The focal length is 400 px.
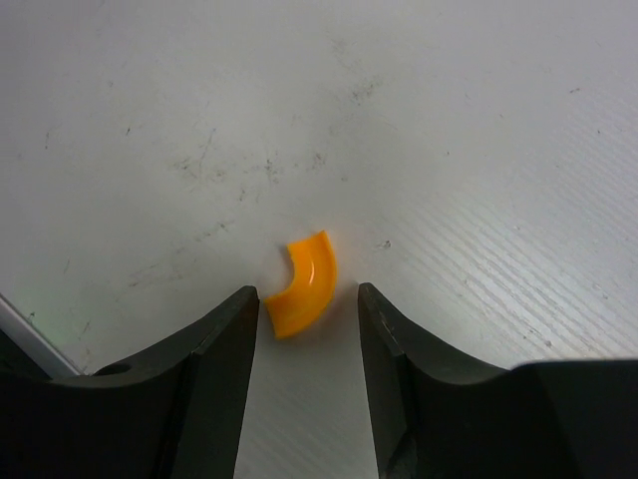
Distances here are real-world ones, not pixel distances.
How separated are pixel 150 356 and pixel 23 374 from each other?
0.102 meters

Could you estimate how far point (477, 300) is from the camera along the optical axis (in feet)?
0.485

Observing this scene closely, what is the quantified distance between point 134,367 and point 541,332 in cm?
13.8

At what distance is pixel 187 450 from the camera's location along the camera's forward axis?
0.074 meters

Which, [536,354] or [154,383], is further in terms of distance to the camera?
[536,354]

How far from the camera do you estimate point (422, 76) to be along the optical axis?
159 millimetres

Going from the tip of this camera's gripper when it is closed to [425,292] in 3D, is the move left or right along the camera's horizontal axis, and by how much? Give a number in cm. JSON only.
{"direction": "right", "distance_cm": 4.5}

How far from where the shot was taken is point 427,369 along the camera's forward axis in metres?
0.070

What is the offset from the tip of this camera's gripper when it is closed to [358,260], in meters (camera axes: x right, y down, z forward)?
(0.020, -0.012, 0.003)

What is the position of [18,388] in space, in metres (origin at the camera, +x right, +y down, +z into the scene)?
(-0.029, 0.014, 0.038)

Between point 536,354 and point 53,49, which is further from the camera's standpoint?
point 53,49

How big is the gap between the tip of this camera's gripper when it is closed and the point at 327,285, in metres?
0.008

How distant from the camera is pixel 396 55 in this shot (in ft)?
0.527

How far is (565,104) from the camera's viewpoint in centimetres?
15.5

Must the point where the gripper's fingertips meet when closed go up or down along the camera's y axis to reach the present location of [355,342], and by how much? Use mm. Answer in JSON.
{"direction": "down", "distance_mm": 19}

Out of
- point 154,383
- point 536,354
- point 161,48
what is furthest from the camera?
point 161,48

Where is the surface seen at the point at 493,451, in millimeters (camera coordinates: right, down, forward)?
(19, 23, 42)

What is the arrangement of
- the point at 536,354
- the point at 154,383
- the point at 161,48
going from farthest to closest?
the point at 161,48 → the point at 536,354 → the point at 154,383

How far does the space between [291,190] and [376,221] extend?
0.035 meters

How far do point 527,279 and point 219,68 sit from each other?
15.0cm

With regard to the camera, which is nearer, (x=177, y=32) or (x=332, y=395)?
(x=332, y=395)

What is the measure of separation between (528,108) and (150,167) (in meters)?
0.154

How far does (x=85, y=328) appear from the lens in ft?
0.506

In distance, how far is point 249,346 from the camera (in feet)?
0.440

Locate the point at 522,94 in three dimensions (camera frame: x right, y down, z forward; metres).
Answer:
(0.081, -0.059, 0.156)

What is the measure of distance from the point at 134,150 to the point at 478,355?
0.519 feet

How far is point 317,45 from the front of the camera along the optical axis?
0.163m
